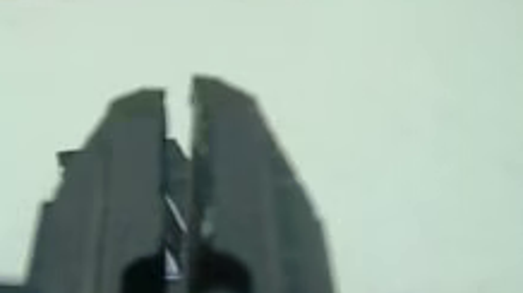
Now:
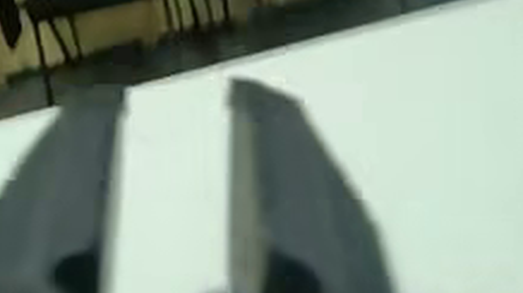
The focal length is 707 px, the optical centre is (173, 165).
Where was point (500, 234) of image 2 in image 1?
[335, 109]
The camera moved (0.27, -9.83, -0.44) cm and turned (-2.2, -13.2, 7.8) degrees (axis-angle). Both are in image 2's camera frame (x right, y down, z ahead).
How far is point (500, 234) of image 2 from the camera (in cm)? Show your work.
Match in image 1: (335, 109)
Lens distortion: small
Corrected for the turn = (335, 109) rotated by (2.2, 13.2, -7.8) degrees = (508, 40)
Shift in y = 40 - 234 = -194 px
Pixels from centre = 40 - 165 = -125 px
Depth = (focal length * move down - pixels from centre * move ahead) / shift = (707 * (-9.83) - (-125) * (-0.44)) / (-194) = (-6949.81 - 55) / (-194) = -7004.81 / (-194) = 36.1 cm
